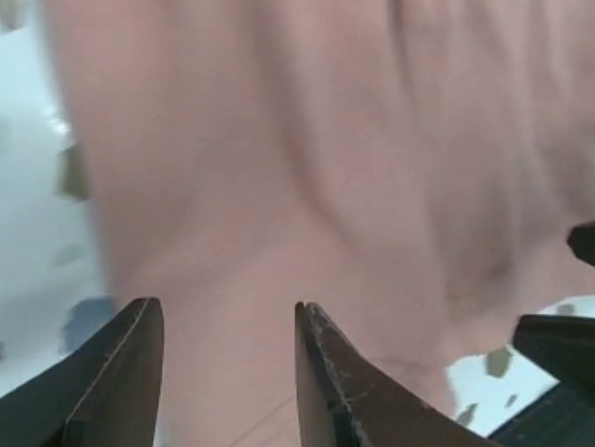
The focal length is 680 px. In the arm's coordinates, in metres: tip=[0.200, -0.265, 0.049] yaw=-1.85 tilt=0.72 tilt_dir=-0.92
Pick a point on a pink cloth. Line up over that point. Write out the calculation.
Pink cloth: pixel (370, 16)
Spot straight below the gripper: (157, 249)
Offset right in the image ≈ 0.068 m
Offset up in the image ≈ 0.061 m
Image right, in the arm's axes = (cos(yaw), sin(yaw)) = (cos(-1.85), sin(-1.85)) = (-0.276, -0.961)
Image up, in the arm's axes = (-sin(yaw), cos(yaw)) = (0.961, -0.276)
Move = offset right × image right + offset up × image up = 0.068 × (-0.276, -0.961) + 0.061 × (0.961, -0.276) = (0.040, -0.082) m
Target = tip + move = (0.200, -0.265) + (0.040, -0.082) = (0.240, -0.347) m
Distance to move = √(0.040² + (-0.082)²) = 0.091 m
Lined up to begin with (within 0.02 m)? 0.091 ≥ 0.02, so no
